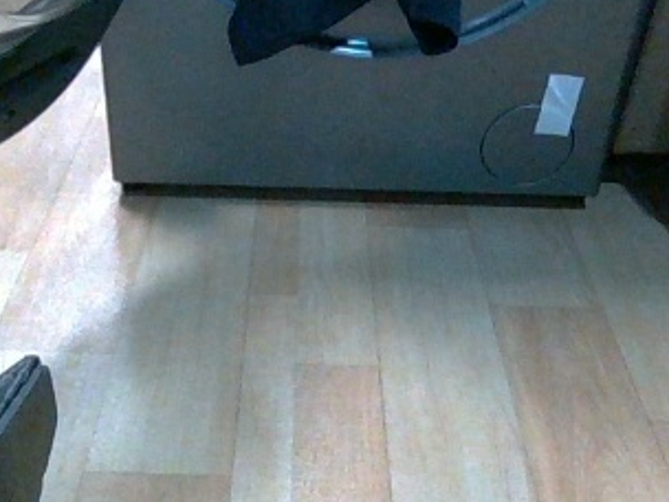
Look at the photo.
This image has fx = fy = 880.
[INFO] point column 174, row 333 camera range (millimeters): 916
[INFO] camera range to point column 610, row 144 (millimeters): 1135
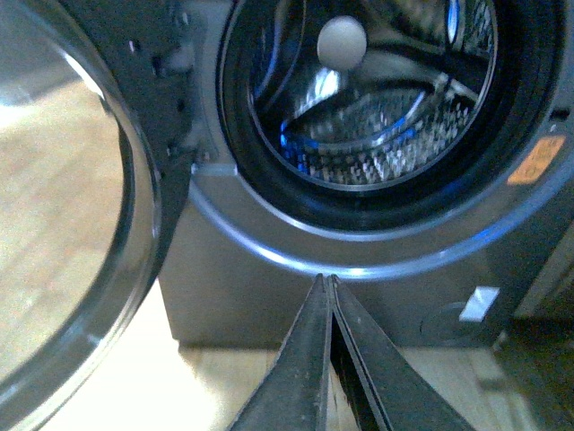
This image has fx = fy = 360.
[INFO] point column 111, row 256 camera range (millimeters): 373
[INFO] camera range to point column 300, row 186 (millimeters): 515
